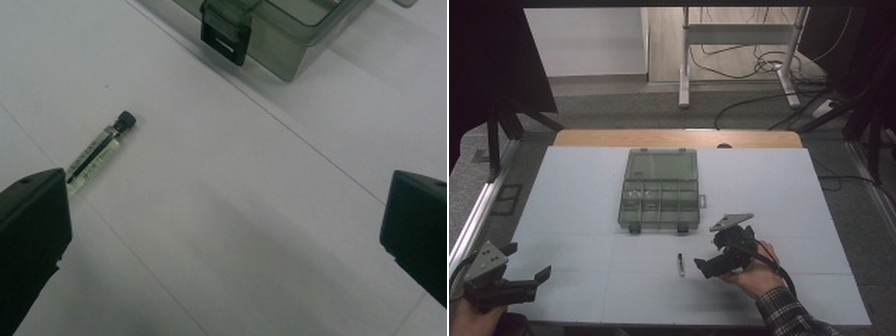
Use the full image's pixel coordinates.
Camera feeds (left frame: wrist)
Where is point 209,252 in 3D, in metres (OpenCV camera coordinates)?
(-0.006, 0.037, 0.139)

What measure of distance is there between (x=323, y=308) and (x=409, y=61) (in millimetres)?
132

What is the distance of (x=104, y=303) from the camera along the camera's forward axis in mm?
130

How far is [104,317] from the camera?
0.422 feet

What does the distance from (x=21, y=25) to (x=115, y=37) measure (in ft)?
0.193

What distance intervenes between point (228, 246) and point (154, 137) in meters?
0.063

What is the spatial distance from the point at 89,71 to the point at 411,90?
0.167m

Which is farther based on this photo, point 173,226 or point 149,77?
point 149,77

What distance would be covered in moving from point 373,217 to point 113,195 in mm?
117

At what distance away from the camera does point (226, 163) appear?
15.2 centimetres

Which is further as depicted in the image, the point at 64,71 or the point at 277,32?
the point at 64,71

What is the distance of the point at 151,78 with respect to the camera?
166 mm

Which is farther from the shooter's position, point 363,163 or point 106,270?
point 363,163

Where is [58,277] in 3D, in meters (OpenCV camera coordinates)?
(-0.072, 0.048, 0.133)

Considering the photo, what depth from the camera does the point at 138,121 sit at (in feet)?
0.519

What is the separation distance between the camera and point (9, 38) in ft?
0.566

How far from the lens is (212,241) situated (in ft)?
0.461

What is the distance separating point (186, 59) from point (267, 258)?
0.110 metres

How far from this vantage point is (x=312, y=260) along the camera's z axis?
0.140m

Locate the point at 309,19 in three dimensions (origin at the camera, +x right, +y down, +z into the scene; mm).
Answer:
(47, -82, 179)

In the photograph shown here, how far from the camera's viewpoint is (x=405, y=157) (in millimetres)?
156
